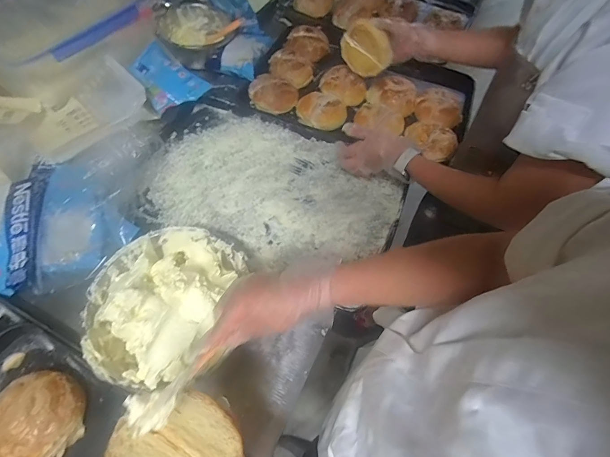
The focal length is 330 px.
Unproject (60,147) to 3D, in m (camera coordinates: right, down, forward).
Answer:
(-0.533, -0.177, 0.728)

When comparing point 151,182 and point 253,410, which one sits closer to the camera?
point 253,410

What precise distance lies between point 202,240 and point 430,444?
0.50 m

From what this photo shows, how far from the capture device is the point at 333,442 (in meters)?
0.34

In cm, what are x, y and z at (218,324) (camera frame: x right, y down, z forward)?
(-9.6, 10.6, 36.9)

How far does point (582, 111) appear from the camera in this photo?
14.31 inches

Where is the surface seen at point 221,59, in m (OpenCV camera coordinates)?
(-0.228, -0.463, 0.917)

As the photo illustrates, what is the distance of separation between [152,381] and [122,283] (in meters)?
0.18

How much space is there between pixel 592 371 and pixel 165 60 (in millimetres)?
973

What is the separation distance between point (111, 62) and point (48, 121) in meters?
0.19

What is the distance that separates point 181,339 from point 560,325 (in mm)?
470

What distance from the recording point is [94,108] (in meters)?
0.83

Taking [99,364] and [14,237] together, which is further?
[14,237]

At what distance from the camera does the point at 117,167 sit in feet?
2.36

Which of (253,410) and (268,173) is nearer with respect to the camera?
(253,410)

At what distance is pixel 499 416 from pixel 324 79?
906 mm

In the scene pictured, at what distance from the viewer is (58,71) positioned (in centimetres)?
75.7

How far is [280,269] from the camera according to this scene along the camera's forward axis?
2.194 feet

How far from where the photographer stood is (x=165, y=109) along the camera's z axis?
798mm

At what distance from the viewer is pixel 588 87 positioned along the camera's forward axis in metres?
0.36

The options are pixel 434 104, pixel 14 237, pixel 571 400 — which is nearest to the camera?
pixel 571 400

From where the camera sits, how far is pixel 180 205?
0.73m

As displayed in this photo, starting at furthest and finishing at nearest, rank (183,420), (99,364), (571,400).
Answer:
(99,364) > (183,420) > (571,400)
